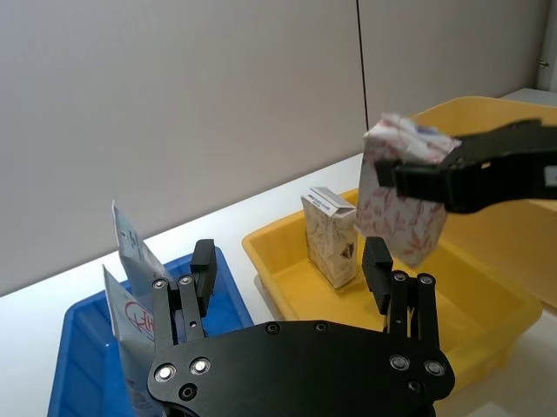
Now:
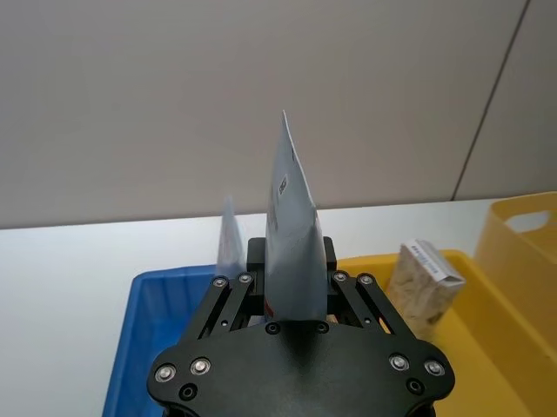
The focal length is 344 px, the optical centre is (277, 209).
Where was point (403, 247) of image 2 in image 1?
[302, 198]
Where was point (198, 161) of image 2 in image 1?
[109, 188]
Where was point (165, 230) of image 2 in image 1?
[101, 263]
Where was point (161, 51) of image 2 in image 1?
[28, 97]
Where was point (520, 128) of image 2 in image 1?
[400, 65]
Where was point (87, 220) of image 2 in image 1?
[21, 279]
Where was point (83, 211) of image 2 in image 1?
[13, 272]
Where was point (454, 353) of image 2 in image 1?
hidden
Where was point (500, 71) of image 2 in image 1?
[359, 21]
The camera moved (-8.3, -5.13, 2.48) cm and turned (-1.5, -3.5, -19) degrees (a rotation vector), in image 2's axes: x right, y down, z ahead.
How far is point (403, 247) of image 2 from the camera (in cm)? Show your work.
Same point in image 1: (302, 198)
Lens distortion: small
Corrected for the turn = (302, 198) rotated by (1.5, 3.5, 19) degrees = (327, 201)
Parallax in x = 327 - 403 = -76 px
Pixels from centre = 327 - 277 = 50 px
Depth = (focal length * move right - pixels from centre * move ahead) / parallax = (344 * (-8.3) - 50 * 2.48) / (-76) = (-2855.2 - 124) / (-76) = -2979.2 / (-76) = 39.2 cm
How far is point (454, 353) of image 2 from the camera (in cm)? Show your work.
Same point in image 1: hidden, so can't triangulate
Depth ≈ 39.5 cm
